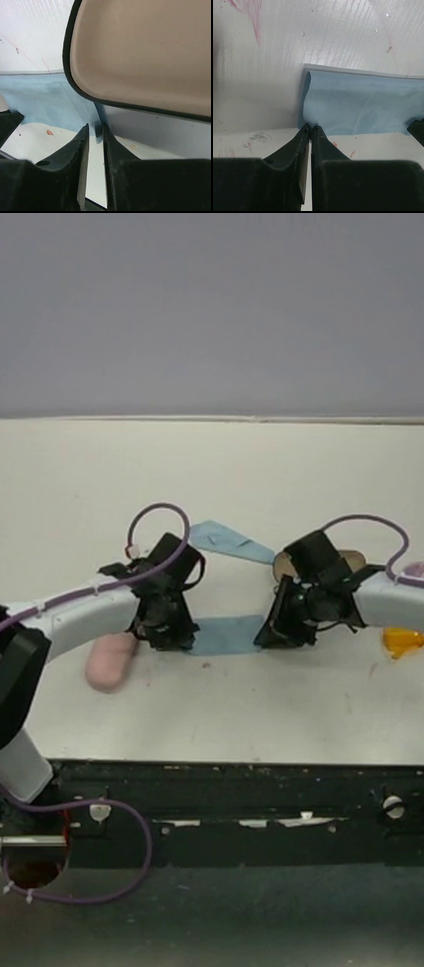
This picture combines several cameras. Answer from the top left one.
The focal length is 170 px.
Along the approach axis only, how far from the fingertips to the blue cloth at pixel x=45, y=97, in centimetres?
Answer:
Counting only the direction the gripper points, the blue cloth at pixel x=45, y=97 is ahead of the jaw tips by 3.0 centimetres.
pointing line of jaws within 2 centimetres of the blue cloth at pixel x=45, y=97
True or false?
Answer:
False.
